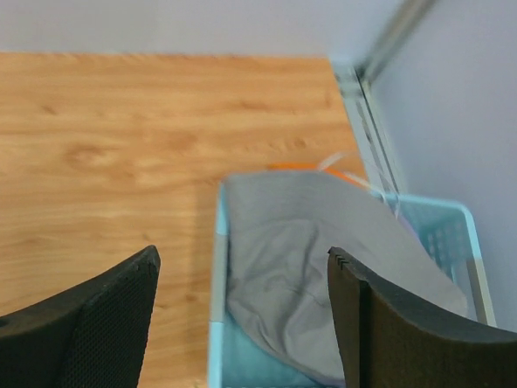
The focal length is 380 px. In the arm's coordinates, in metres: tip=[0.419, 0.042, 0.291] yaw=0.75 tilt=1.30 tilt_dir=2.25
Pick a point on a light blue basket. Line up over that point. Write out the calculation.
Light blue basket: pixel (251, 380)
Going straight down, the gripper lands at: (192, 332)
Gap right in the image ≈ 0.062 m
Gap up in the image ≈ -0.046 m
Image right, in the arm's axes = (cos(yaw), sin(yaw)) = (cos(0.75), sin(0.75)) = (0.732, 0.682)
Image up, in the arm's axes = (-sin(yaw), cos(yaw)) = (-0.682, 0.732)
Move = gap right × image right + gap up × image up = 0.062 × (0.732, 0.682) + (-0.046) × (-0.682, 0.732) = (0.077, 0.009) m
Goal = tip + move = (0.419, 0.042) + (0.077, 0.009) = (0.496, 0.051) m
Length of the move = √(0.077² + 0.009²) = 0.078 m
Lined up before the move (within 0.02 m)? 0.078 ≥ 0.02, so no
